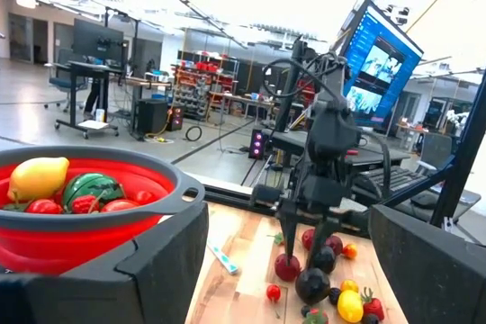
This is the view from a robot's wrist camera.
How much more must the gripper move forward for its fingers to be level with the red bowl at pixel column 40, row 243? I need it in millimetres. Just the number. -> 82
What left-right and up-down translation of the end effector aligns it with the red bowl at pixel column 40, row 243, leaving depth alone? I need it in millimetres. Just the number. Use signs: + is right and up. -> [-174, -71]
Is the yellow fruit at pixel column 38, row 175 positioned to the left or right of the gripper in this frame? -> left
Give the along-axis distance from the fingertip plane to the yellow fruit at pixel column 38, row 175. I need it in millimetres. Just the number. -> 173
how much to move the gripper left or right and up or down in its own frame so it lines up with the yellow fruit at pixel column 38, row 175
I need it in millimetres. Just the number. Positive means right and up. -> [-239, -55]
